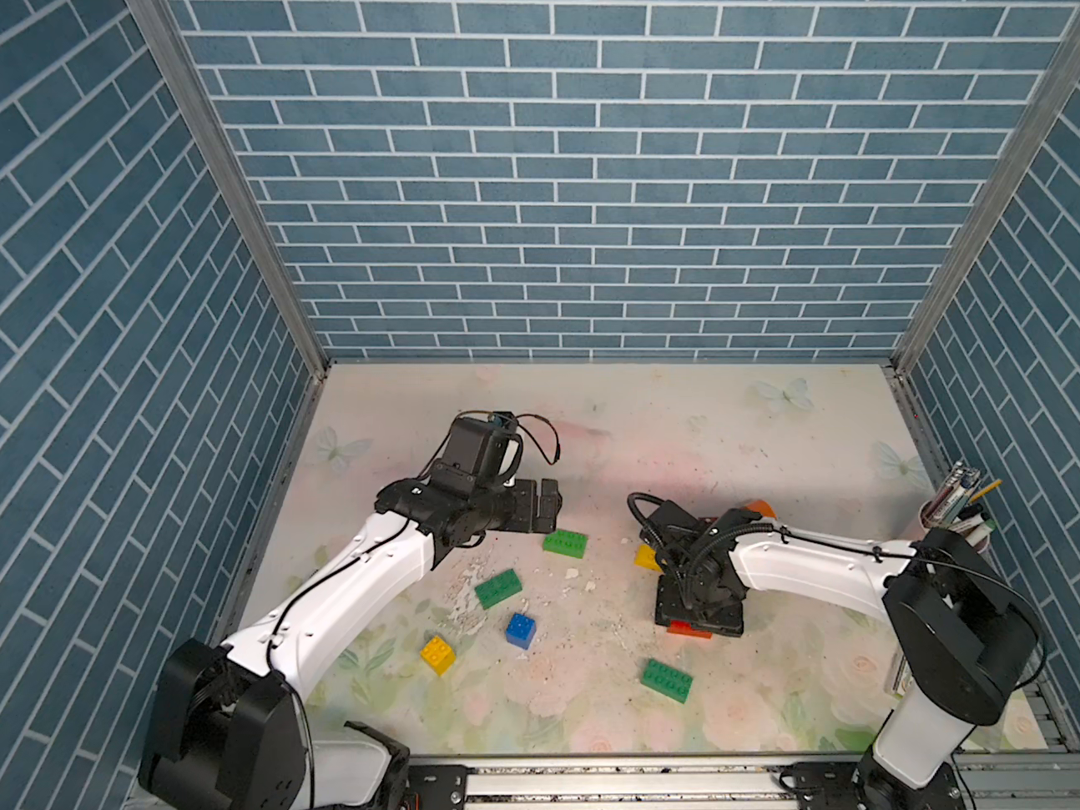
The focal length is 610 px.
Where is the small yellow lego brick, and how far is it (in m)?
(441, 656), 0.833 m
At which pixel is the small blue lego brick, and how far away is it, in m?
(521, 630), 0.856 m
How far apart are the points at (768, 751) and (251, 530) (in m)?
0.874
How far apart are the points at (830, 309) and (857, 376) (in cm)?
15.4
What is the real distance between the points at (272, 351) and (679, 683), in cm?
89.8
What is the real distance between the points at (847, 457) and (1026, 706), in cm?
43.6
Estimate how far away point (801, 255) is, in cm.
108.0
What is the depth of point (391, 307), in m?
1.172
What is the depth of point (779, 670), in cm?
85.9
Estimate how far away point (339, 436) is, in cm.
111.6
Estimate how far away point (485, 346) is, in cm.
124.8
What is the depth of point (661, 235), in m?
1.050
